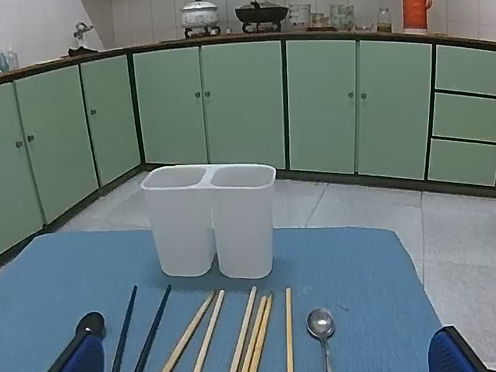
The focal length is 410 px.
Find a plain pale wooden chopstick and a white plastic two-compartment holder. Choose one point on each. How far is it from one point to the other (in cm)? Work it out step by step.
Plain pale wooden chopstick: pixel (175, 353), depth ≈ 36.6 cm
White plastic two-compartment holder: pixel (205, 211), depth ≈ 45.6 cm
Difference in the image plane ≈ 13.9 cm
Depth difference = 45.6 - 36.6 = 9.0 cm
Distance = sqrt(difference in the image plane^2 + depth difference^2) = sqrt(13.9^2 + 9.0^2) = 16.6 cm
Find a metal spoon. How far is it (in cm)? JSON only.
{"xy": [318, 324], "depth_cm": 39.3}
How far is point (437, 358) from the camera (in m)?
0.101
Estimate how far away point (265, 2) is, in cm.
204.5
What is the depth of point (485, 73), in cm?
161.8
